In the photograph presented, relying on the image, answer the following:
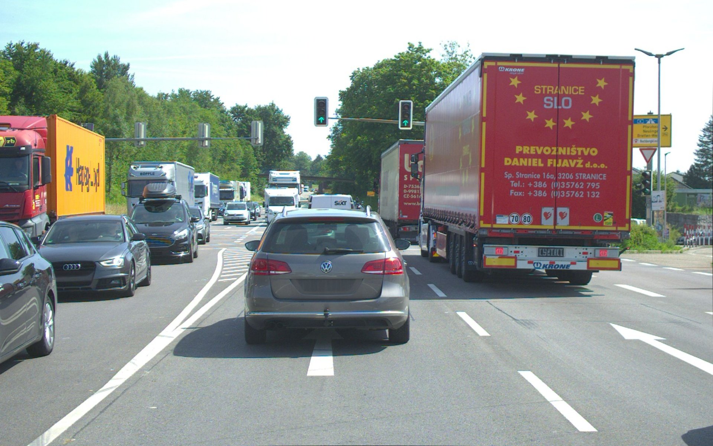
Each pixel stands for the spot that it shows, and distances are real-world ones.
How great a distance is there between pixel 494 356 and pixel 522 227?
8.30m

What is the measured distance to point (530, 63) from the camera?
68.4 ft

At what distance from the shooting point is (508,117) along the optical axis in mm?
20899

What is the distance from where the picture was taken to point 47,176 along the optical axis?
31974mm

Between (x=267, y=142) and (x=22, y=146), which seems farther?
(x=267, y=142)

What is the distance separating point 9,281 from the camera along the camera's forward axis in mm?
11241

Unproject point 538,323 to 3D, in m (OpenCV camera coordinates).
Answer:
(2.35, 1.33, 16.24)

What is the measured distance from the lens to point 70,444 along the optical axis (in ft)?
27.1

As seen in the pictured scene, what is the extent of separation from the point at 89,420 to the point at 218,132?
2416 inches

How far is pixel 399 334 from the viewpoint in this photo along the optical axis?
1288 centimetres

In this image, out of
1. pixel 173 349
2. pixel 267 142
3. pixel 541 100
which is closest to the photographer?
pixel 173 349

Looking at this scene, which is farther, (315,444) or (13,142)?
(13,142)

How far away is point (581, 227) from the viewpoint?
823 inches

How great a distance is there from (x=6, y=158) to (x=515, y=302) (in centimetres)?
1784

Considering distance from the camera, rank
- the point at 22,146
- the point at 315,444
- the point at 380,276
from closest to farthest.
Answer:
the point at 315,444 < the point at 380,276 < the point at 22,146

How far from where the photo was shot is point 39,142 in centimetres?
3197

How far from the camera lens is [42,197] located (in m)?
31.7

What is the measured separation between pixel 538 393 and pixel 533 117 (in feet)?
36.4

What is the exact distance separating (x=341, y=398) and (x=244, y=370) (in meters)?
1.87

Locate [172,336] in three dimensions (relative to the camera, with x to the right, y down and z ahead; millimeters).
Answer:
(-2116, 1367, 14848)

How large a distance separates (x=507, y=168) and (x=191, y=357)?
31.0ft

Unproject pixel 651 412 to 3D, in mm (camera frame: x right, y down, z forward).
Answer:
(2210, 1429, 9446)

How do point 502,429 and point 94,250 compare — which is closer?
point 502,429
